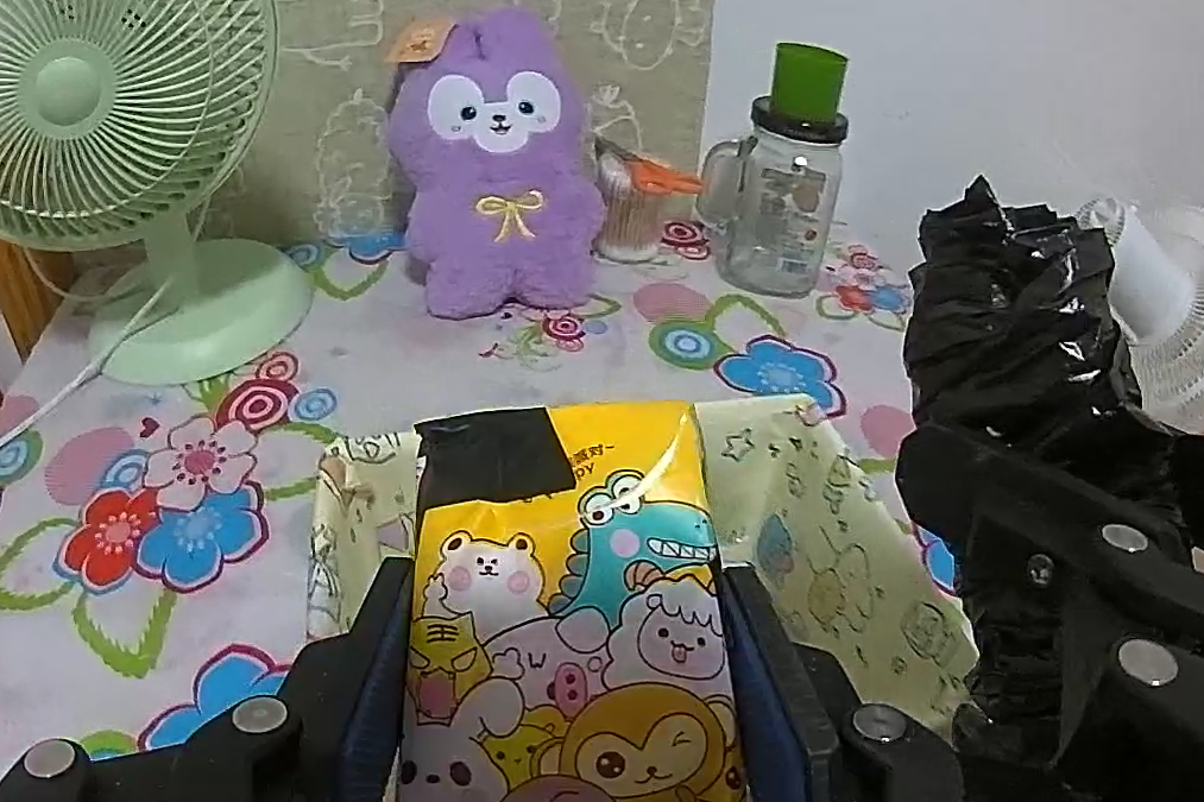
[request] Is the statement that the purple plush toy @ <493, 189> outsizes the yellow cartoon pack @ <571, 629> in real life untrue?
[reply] no
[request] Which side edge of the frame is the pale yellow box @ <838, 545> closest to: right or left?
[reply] right
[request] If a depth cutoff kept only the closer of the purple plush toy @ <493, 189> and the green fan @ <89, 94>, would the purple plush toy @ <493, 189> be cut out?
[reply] yes
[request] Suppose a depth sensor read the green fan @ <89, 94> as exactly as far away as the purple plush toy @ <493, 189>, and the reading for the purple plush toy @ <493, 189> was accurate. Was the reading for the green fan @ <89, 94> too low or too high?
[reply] too high
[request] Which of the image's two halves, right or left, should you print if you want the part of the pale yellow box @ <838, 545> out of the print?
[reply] left
